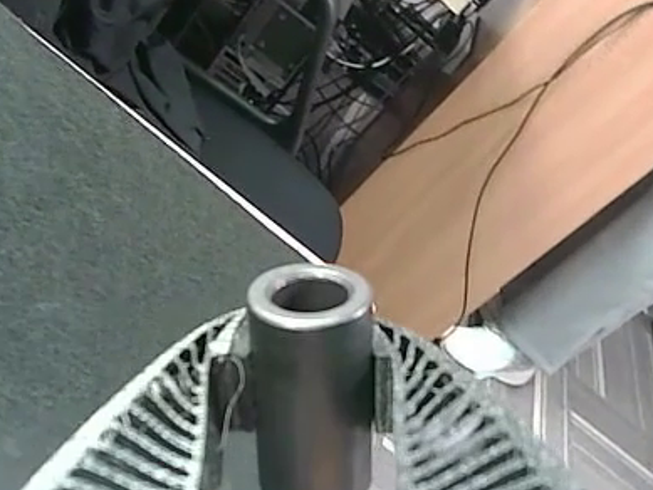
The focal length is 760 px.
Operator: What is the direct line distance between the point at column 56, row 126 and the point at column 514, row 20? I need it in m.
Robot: 1.1
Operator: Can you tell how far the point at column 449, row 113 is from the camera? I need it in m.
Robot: 1.3
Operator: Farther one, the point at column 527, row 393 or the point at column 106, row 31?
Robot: point at column 527, row 393
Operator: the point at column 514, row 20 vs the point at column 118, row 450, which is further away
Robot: point at column 514, row 20
